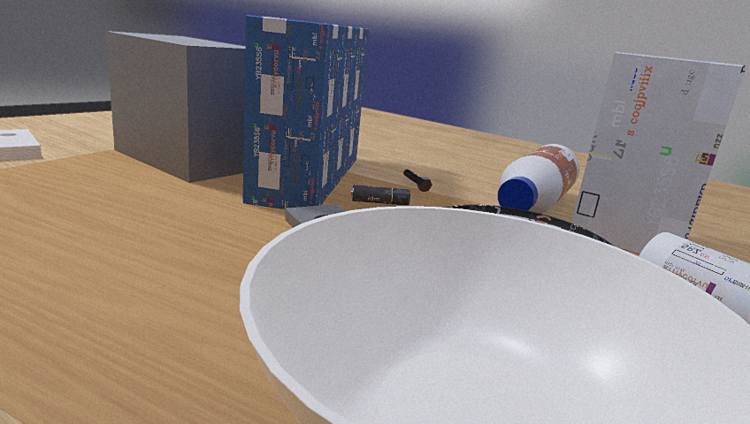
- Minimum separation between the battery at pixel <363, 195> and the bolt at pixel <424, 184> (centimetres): 3.9 cm
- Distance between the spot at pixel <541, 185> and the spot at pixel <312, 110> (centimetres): 19.8 cm
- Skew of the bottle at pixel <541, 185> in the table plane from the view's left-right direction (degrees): 59 deg
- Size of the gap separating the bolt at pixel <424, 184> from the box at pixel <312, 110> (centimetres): 5.8 cm
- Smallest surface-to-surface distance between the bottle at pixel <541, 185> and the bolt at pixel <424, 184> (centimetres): 6.6 cm
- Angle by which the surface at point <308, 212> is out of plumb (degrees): 90 deg
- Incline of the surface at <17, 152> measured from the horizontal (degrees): 90 deg
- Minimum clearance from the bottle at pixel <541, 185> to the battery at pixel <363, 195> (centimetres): 7.3 cm
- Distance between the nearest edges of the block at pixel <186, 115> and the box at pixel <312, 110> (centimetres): 2.1 cm
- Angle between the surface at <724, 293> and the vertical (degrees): 22 deg
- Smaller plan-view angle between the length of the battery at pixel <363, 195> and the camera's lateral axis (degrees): 3 deg
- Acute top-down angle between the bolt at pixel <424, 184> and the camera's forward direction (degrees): 24 deg
